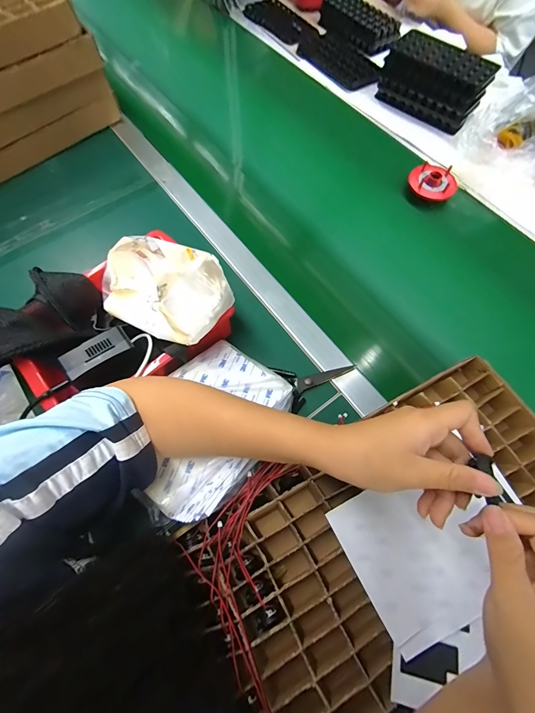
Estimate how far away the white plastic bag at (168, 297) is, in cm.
37.9
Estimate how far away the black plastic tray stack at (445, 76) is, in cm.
63.0
